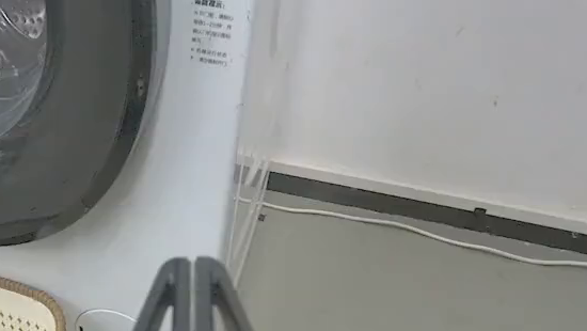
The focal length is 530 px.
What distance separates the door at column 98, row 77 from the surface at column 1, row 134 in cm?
15.1
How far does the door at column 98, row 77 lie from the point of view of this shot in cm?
38.2
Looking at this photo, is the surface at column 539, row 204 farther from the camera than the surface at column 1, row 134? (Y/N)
Y.
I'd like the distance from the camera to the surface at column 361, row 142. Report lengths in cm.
102.0
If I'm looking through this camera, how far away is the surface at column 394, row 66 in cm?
94.9
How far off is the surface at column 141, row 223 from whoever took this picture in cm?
49.2
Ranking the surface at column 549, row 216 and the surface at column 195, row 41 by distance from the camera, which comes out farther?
surface at column 549, row 216
